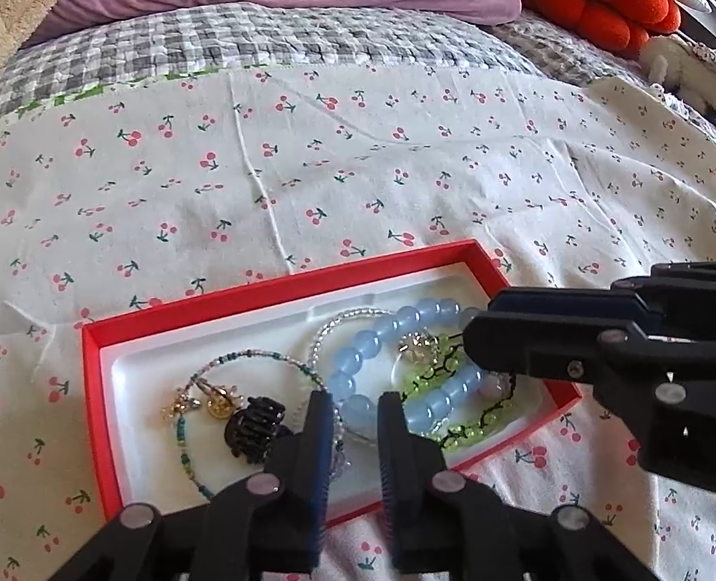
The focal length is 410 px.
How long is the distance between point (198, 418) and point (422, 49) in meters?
0.409

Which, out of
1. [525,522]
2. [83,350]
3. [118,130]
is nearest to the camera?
[525,522]

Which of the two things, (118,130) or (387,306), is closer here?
(387,306)

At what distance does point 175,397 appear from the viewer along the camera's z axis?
0.135 m

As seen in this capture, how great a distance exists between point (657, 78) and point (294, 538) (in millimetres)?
890

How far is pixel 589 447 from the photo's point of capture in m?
0.182

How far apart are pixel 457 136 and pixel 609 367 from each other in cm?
30.3

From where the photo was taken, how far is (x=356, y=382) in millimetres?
151

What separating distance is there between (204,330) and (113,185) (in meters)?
0.163

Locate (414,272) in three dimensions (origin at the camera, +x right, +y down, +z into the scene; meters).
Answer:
(0.026, -0.008, 0.186)

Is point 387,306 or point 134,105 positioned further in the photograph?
point 134,105

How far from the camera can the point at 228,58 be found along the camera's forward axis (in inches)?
11.55

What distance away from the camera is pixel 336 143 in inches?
11.89

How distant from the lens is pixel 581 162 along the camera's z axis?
331 millimetres

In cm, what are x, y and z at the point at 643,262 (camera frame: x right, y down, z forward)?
(24.6, -2.6, 29.0)

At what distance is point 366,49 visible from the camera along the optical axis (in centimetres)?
35.2

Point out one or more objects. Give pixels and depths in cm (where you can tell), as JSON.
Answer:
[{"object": "shallow red box", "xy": [94, 416], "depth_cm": 11.0}, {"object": "cherry-print bedsheet", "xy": [304, 184], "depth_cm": 24.9}, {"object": "fine multicoloured bead chain", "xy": [238, 358]}]

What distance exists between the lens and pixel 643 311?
102mm
